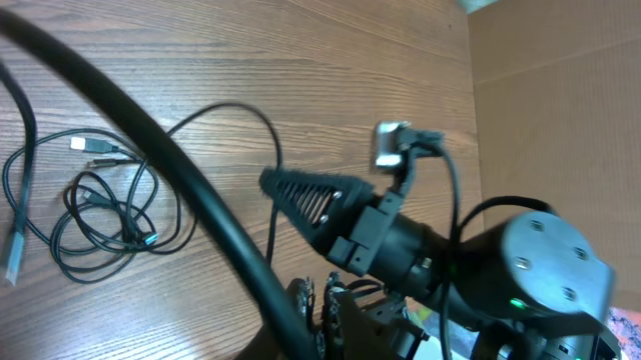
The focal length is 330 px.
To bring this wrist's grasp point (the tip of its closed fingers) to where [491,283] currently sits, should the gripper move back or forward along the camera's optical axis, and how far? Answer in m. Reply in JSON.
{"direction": "forward", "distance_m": 0.097}

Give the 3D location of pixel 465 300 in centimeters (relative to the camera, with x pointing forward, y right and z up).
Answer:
(22.2, 9.9, -8.3)

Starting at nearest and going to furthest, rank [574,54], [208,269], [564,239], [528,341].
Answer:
[564,239] < [528,341] < [208,269] < [574,54]

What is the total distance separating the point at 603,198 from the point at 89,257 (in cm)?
100.1

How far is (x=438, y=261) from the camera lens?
0.789 feet

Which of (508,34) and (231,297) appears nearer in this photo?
(231,297)

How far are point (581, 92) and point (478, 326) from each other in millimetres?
795

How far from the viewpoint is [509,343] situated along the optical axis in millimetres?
228

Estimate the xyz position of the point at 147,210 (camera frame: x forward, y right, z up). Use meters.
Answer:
(0.432, -0.232, -0.040)

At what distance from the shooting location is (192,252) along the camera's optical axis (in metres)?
0.46

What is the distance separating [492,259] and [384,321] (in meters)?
0.52

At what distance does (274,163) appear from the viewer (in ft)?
1.81

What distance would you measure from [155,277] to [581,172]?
0.93 m

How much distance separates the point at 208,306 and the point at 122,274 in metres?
0.13

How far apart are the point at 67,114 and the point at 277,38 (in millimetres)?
336

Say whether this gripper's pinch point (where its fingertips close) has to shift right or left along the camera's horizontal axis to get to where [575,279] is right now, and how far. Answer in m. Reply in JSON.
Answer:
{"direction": "right", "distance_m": 0.140}

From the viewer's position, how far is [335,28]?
647 mm

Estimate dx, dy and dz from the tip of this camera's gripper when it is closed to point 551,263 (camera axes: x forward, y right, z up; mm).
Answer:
(84, 129, -12)

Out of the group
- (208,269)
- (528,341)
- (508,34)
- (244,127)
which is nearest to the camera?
(528,341)

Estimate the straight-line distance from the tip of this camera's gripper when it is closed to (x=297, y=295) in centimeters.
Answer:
1.4

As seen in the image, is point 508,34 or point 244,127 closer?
point 244,127

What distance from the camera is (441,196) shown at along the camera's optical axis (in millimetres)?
845

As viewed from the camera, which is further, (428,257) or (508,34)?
(508,34)

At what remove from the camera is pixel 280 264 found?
0.55 meters

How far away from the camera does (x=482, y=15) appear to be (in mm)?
948

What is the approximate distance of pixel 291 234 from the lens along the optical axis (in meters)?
0.57

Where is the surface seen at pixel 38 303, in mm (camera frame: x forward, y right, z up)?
(361, -317, -138)
